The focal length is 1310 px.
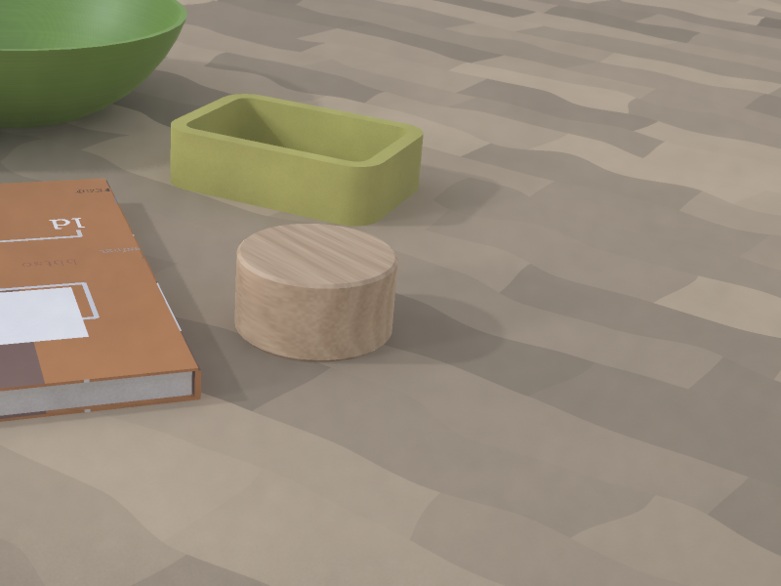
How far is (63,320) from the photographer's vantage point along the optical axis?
0.439 metres

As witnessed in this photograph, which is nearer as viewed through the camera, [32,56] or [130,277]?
[130,277]

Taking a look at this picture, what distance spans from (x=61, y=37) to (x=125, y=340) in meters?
0.366

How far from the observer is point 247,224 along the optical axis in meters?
0.561

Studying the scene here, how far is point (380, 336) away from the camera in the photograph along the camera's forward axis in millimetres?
460

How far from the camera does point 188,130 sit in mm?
585

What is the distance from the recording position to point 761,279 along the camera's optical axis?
548mm

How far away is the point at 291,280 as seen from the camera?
439 millimetres

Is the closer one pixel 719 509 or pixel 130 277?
pixel 719 509

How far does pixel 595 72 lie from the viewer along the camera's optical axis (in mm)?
844

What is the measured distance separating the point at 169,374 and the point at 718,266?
257 millimetres

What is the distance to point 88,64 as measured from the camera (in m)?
0.614

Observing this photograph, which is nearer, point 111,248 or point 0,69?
point 111,248

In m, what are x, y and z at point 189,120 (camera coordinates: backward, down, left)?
(-0.599, -0.079, 0.092)

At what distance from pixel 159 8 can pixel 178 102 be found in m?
0.053

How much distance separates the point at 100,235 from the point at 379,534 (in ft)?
0.669

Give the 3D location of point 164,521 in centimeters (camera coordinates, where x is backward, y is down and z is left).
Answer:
(-35.8, 6.2, 6.2)
